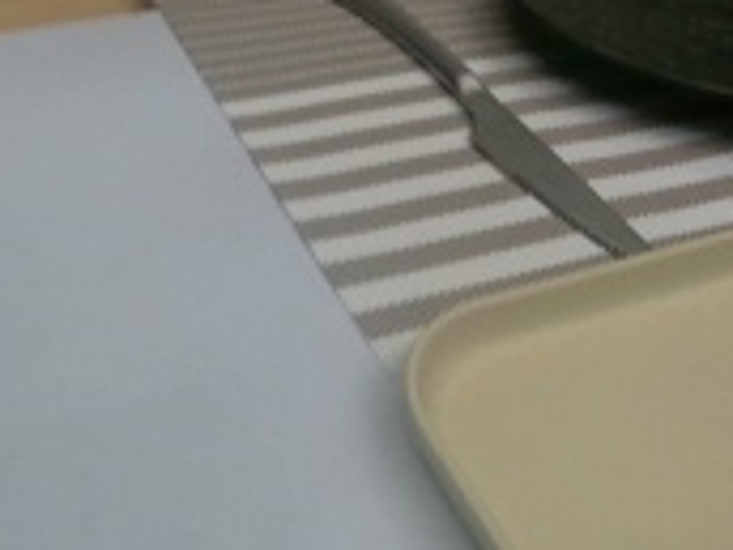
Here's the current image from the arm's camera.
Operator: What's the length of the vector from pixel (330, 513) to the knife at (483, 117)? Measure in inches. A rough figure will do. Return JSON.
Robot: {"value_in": 7}
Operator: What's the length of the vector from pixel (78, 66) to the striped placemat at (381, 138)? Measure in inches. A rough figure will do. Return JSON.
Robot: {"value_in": 5}
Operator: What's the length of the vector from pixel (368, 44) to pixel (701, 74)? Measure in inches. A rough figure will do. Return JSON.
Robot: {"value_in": 5}
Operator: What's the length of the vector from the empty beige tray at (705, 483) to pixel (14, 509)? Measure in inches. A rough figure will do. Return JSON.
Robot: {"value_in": 6}
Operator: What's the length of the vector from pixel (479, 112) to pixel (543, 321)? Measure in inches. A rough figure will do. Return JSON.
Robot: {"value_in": 5}
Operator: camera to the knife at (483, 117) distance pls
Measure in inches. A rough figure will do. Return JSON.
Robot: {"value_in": 14}
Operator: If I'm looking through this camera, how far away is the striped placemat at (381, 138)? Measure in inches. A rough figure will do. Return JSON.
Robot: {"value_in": 13}
